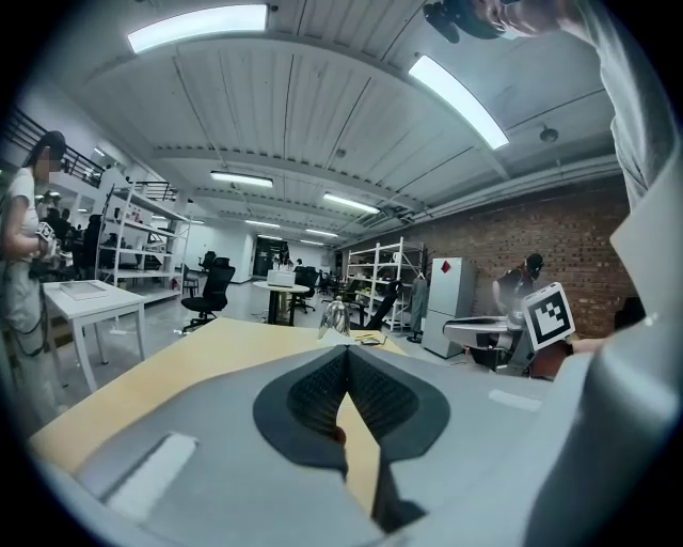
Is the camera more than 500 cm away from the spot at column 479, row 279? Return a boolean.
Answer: false
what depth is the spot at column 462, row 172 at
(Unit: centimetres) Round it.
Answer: 194 cm
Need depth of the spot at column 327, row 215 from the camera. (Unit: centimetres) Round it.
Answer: 439 cm
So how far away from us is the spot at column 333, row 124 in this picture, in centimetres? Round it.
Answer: 155 cm
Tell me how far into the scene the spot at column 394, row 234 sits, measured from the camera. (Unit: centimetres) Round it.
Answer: 438 cm
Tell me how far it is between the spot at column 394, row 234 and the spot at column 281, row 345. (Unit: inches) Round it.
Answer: 170 in
